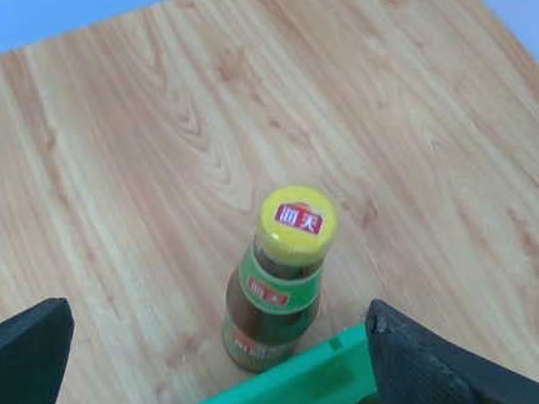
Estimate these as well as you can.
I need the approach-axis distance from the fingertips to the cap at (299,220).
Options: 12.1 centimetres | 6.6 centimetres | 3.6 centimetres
6.6 centimetres
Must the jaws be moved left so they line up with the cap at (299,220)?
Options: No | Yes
No
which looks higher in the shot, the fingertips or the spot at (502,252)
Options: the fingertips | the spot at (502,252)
the spot at (502,252)
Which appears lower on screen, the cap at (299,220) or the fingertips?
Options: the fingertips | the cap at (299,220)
the fingertips
